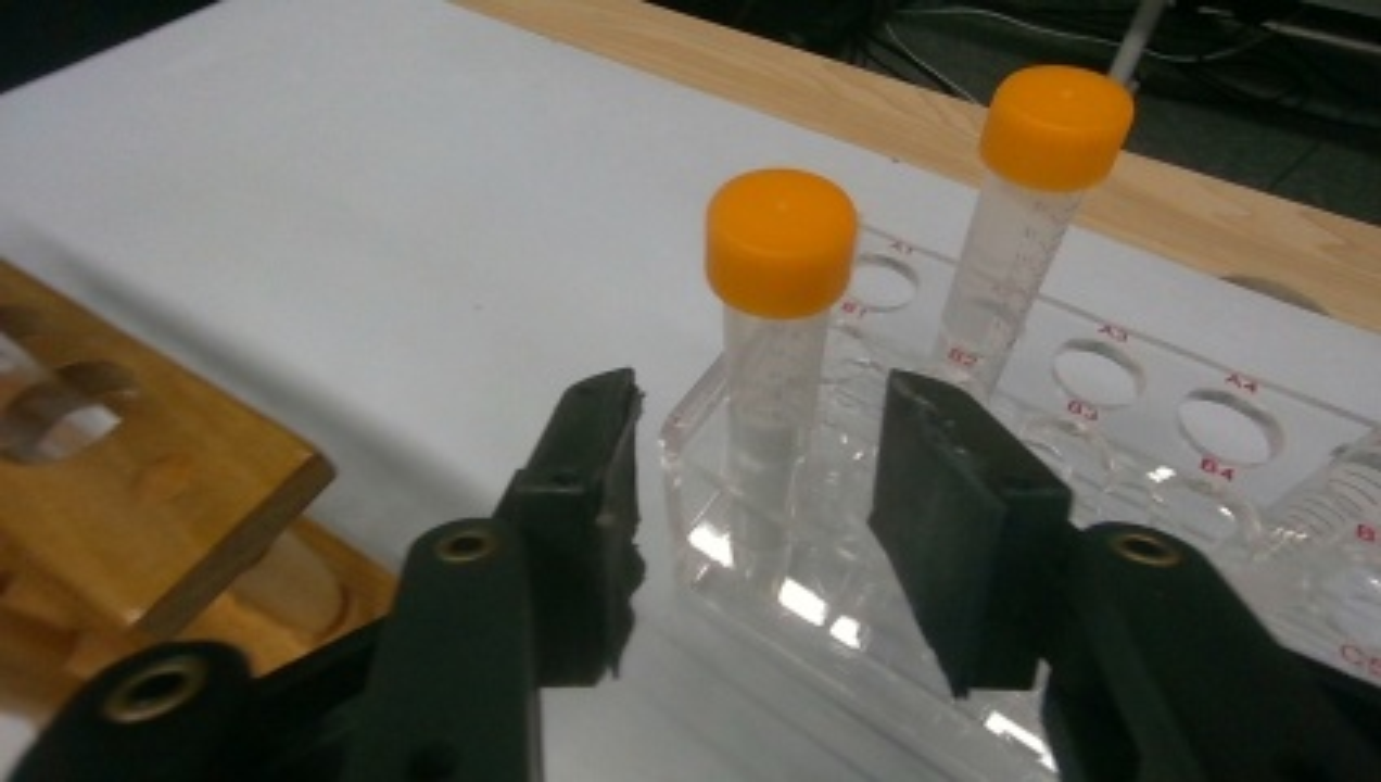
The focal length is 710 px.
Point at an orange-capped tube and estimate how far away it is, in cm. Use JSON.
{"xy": [1056, 125], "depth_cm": 10.8}
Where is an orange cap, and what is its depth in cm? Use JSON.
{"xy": [780, 219], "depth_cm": 9.5}
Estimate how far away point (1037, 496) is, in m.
0.070
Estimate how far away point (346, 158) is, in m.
0.318
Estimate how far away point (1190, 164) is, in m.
1.292
